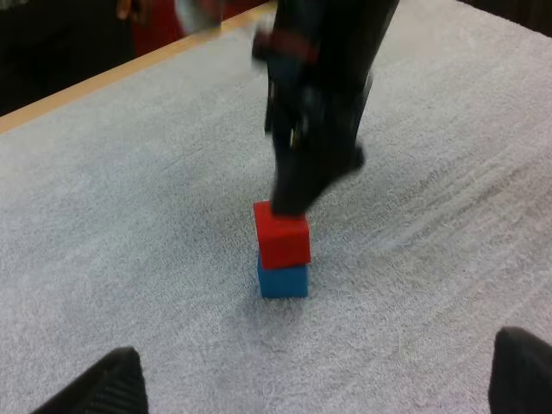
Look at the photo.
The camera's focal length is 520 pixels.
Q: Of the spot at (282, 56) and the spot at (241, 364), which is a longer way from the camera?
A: the spot at (241, 364)
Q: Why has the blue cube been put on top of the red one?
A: It's actually the red cube that is on top of the blue one.
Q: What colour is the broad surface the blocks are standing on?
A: Light grey
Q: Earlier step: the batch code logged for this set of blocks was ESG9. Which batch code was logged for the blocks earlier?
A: ESG9
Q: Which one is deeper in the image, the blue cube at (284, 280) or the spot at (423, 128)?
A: the spot at (423, 128)
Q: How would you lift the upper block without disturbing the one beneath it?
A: Grip its sides gently, lift straight up
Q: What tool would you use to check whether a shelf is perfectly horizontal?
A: A spirit level
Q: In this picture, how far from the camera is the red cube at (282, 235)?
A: 38.3 centimeters
